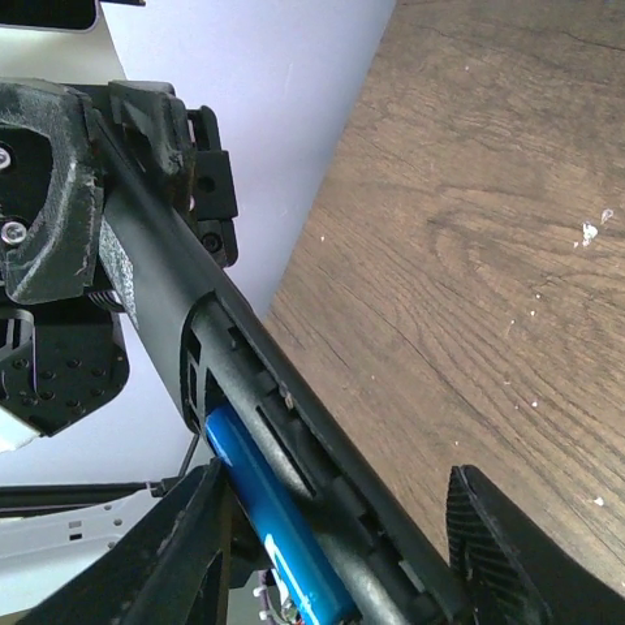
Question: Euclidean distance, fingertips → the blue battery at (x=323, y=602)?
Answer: 1.1in.

